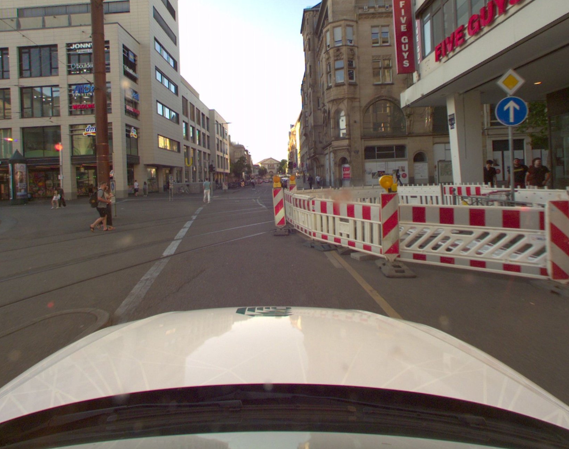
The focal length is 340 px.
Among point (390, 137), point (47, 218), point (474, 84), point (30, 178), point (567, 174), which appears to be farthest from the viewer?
point (30, 178)

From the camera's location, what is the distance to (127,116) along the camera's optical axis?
3492 cm

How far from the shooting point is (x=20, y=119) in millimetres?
33174

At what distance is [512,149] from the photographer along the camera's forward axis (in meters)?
35.1

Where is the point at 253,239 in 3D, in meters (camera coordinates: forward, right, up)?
(8.36, -0.81, -0.35)

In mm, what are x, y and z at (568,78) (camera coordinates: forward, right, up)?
(10625, 8709, 4476)

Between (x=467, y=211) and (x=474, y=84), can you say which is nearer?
(x=467, y=211)

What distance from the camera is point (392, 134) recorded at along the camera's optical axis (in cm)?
3443

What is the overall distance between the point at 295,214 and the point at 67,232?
763 centimetres

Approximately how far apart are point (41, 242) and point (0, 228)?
532cm

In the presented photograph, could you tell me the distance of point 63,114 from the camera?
33178mm

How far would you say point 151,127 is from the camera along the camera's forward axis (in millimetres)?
38990

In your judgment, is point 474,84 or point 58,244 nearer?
point 58,244

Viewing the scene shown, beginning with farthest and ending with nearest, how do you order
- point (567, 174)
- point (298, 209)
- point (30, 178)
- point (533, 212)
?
1. point (30, 178)
2. point (567, 174)
3. point (298, 209)
4. point (533, 212)

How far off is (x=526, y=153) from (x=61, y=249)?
134ft

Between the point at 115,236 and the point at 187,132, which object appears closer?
the point at 115,236

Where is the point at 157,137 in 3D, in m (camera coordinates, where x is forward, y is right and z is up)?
(40.77, -16.22, 10.90)

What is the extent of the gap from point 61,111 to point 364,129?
32.1m

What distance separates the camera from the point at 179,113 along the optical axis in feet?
163

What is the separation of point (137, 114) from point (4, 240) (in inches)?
1301

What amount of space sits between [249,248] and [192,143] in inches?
2387

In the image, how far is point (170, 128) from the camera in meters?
45.6

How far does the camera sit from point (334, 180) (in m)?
36.5
